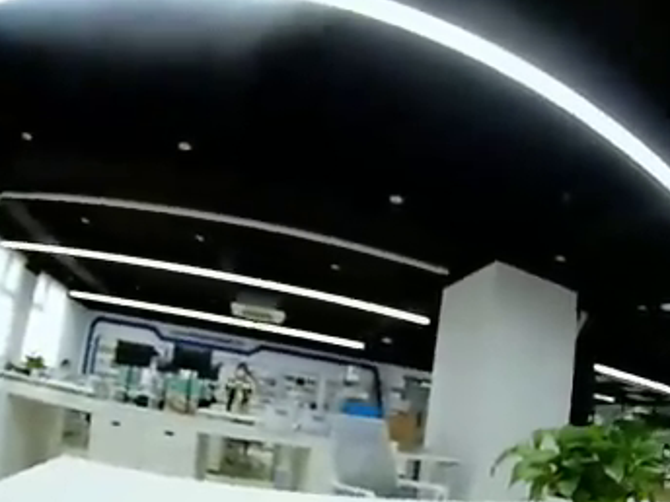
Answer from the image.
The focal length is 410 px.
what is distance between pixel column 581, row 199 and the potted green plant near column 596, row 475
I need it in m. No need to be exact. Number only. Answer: 2.0
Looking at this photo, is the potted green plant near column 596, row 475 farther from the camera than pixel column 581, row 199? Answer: No.
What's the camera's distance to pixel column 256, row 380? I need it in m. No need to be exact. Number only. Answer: 4.3
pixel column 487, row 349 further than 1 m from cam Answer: Yes.
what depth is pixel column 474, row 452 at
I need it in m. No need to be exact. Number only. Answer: 2.5
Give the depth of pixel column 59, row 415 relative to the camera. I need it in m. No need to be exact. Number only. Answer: 2.4
